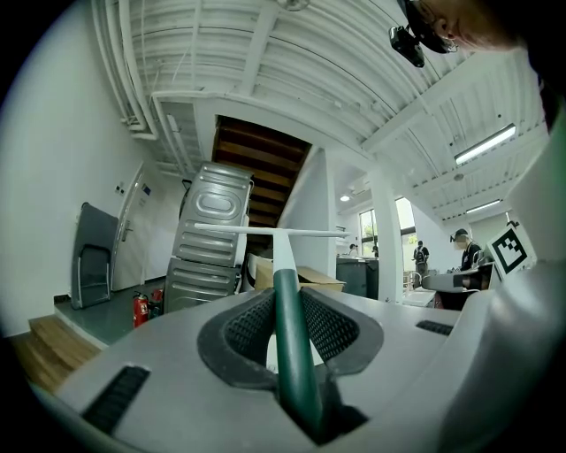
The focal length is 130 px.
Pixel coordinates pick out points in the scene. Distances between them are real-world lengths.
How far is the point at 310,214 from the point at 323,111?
1285 mm

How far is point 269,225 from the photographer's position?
8.186 ft

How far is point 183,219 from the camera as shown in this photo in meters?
0.854

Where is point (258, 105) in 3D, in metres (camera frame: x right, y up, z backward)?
(-0.260, 1.181, -1.059)

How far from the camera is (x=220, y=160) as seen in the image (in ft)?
5.531

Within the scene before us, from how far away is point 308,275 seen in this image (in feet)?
3.382

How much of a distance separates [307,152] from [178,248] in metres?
1.816

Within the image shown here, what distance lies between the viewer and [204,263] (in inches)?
33.72

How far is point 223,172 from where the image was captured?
104.3cm

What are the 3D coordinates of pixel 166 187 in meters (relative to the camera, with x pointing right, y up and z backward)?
(-2.564, 0.805, -2.288)

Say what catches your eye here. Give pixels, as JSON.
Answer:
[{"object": "green handle", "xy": [290, 333]}]

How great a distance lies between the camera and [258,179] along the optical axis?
1.876 metres

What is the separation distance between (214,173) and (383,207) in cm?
199.1

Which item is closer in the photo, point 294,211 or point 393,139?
point 393,139

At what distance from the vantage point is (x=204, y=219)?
3.011 ft

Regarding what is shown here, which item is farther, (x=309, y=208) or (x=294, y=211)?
(x=294, y=211)

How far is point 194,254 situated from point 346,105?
2.100 meters

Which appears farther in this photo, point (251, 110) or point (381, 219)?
point (381, 219)
